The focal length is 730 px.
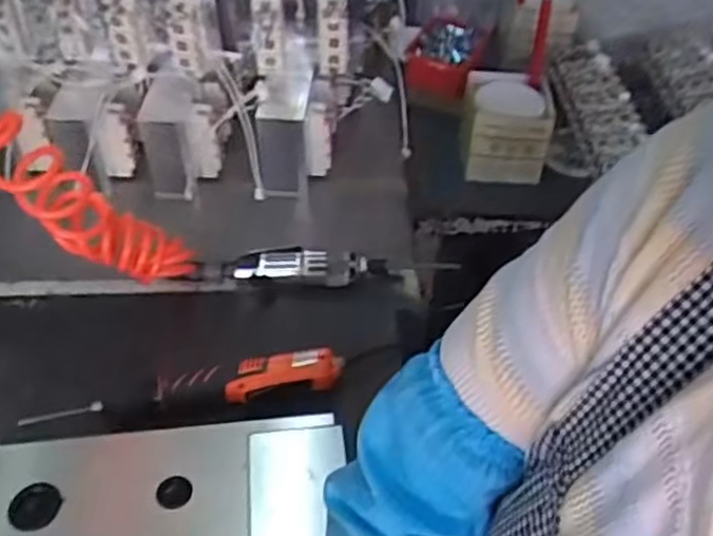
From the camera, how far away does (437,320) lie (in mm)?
1213

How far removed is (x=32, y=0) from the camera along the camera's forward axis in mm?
1053

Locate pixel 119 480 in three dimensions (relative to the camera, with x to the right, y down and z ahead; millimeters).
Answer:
(-210, 189, 653)

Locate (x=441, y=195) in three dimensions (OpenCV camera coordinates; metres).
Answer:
(0.127, -0.108, 1.101)

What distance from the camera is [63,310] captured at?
88.2 centimetres

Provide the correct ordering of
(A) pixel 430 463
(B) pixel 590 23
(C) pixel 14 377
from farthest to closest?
(B) pixel 590 23
(C) pixel 14 377
(A) pixel 430 463

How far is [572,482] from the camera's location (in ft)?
0.97

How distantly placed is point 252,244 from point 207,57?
272 millimetres

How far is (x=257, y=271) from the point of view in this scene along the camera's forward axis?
2.880 feet

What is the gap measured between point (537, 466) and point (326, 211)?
2.626ft

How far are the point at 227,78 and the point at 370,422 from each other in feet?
2.54

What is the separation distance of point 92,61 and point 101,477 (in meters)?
0.66

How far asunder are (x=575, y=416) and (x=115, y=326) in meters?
0.70

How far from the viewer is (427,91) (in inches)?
46.64

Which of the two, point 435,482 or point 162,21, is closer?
point 435,482

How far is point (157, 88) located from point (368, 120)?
0.983ft

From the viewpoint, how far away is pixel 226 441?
2.196 ft

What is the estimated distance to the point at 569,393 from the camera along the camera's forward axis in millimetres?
309

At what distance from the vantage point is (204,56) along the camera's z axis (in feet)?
3.30

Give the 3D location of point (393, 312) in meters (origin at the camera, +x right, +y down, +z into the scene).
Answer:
(0.045, 0.054, 0.886)

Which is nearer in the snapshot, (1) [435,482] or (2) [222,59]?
(1) [435,482]

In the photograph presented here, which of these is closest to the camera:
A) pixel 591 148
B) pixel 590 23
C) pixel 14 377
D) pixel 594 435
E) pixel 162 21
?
pixel 594 435
